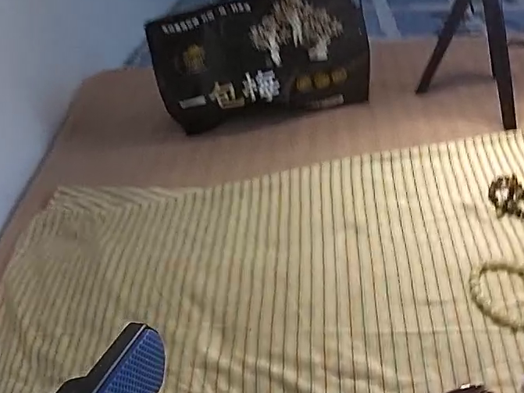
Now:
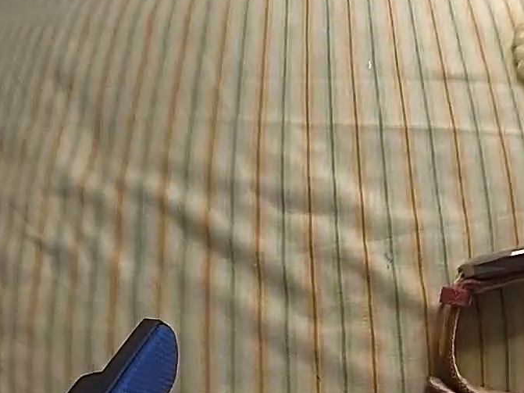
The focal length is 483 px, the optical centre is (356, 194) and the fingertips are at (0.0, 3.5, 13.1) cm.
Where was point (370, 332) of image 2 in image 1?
out of view
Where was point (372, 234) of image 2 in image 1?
[388, 388]
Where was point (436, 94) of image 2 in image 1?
[423, 313]
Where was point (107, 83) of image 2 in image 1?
[228, 305]
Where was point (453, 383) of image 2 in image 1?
out of view
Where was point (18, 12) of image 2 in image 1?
[153, 246]
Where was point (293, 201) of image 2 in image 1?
[344, 373]
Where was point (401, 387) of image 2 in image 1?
out of view
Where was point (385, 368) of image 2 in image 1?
out of view
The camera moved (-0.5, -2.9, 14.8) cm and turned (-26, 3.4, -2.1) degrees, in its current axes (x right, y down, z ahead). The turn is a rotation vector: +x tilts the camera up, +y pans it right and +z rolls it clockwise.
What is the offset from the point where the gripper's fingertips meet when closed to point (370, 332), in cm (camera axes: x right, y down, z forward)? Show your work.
Same point in image 1: out of view, so can't triangulate
Depth by eye: about 15.6 cm
Right of the camera: about 0.5 cm
Down from the camera: about 4.6 cm
From the fingertips = (right, down, depth) - fingertips = (0.5, 4.6, 15.6) - (0.0, 3.5, 13.1) = (0.5, 1.1, 2.5) cm
Between the fingers? no
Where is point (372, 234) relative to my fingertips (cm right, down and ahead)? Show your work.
Same point in image 1: (388, 388)
Lens distortion: too large to triangulate
Depth by eye: about 16.8 cm
Right of the camera = (x - centre x) * depth / focal length = (372 - 356) * 16.8 / 483 = 0.6 cm
Down from the camera = (y - centre y) * depth / focal length = (234 - 194) * 16.8 / 483 = 1.4 cm
From the fingertips = (right, down, depth) - fingertips = (0.6, 1.4, 16.8) - (0.0, 3.5, 13.1) = (0.6, -2.1, 3.7) cm
Between the fingers? no
